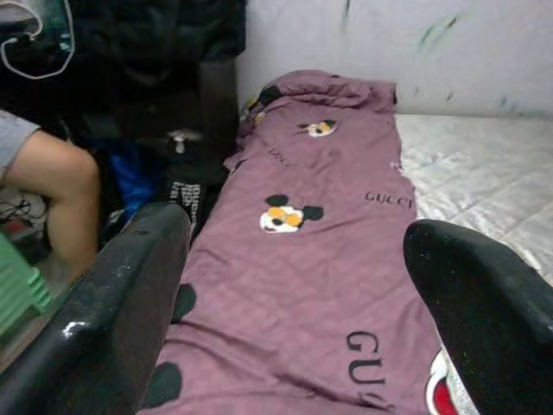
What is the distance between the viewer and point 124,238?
7.4 centimetres

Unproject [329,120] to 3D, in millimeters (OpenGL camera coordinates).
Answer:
(166, 278, -1129)

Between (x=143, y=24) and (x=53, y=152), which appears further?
(x=143, y=24)

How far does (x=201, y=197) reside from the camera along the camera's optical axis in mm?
1092

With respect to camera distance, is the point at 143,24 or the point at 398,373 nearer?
the point at 398,373

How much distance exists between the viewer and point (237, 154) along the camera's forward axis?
125.2 cm

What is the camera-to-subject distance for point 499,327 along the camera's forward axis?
0.206 ft

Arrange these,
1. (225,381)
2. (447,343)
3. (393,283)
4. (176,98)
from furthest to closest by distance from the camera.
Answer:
(176,98) → (393,283) → (225,381) → (447,343)

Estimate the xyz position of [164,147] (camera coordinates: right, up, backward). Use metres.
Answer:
(-0.366, 0.192, -1.130)

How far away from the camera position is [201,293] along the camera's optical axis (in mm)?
546

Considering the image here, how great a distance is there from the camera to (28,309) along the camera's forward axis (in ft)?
2.995

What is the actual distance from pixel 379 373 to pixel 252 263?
0.880 ft

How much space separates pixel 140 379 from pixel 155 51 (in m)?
0.987

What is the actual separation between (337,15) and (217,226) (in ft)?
2.930

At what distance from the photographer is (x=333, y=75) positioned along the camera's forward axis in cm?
124.9

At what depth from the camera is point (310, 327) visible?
0.490m

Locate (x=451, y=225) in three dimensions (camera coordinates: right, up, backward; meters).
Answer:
(0.043, -0.005, -0.087)

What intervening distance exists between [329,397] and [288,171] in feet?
1.861

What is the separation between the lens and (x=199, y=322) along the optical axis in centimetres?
49.0

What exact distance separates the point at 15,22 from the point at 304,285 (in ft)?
3.921

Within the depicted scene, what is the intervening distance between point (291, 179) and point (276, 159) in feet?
0.333

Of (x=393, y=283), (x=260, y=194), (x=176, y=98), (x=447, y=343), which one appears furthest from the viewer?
(x=176, y=98)

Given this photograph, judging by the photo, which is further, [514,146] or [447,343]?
[514,146]
